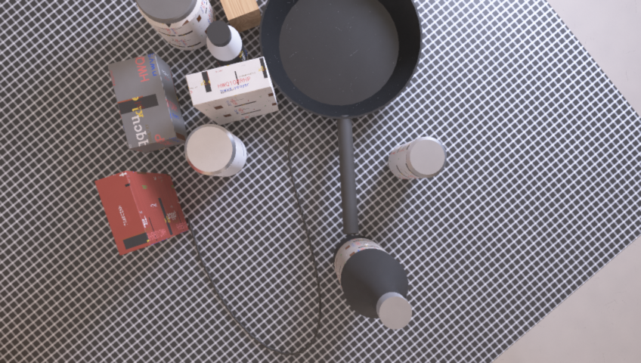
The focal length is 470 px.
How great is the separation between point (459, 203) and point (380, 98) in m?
0.21

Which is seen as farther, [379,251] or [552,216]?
[552,216]

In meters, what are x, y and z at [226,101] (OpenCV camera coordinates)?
(-0.114, -0.096, 0.565)

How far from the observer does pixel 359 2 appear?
0.72m

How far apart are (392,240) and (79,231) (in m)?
0.48

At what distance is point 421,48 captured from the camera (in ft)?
2.25

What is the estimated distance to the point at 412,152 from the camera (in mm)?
595

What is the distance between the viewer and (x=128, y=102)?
642 mm

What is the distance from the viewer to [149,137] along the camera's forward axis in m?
0.64

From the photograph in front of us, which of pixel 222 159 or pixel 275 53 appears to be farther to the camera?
pixel 275 53

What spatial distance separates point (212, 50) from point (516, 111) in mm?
473

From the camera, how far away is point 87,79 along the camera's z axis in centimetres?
71.2

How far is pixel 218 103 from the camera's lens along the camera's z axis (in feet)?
1.84

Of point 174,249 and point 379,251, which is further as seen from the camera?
point 174,249

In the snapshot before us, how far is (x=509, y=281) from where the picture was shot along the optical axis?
735 millimetres

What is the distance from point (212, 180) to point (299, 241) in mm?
164

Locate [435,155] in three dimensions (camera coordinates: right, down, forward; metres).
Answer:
(0.146, -0.033, 0.596)

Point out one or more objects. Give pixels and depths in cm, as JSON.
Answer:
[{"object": "can", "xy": [215, 151], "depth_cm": 59.7}, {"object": "box", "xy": [233, 91], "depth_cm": 54.4}, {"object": "bottle", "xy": [373, 281], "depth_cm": 49.3}]
